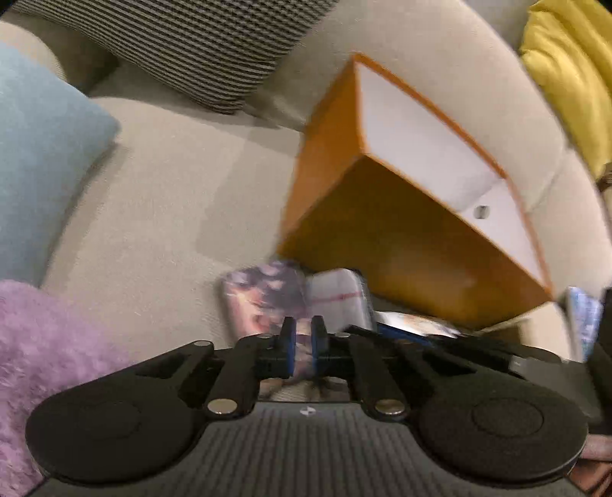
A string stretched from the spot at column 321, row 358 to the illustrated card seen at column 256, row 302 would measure 8.1 cm.
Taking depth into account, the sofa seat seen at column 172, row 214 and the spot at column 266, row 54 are 17.1 cm apart.
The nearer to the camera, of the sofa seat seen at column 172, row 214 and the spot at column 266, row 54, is the sofa seat seen at column 172, row 214.
